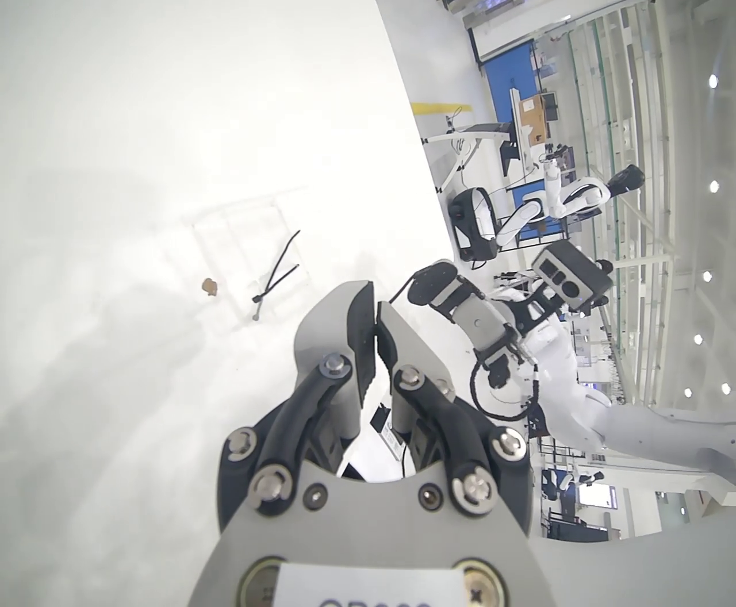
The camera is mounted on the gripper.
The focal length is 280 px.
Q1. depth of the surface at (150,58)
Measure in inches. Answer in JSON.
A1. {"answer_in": 7.3}

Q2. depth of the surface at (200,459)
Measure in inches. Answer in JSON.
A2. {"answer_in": 7.6}

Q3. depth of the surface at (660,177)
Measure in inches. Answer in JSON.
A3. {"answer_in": 148.9}

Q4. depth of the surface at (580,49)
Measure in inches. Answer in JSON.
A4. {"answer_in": 141.1}

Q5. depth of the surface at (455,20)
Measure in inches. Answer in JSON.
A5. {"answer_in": 138.9}

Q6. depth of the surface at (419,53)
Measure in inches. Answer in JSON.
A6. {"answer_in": 97.0}

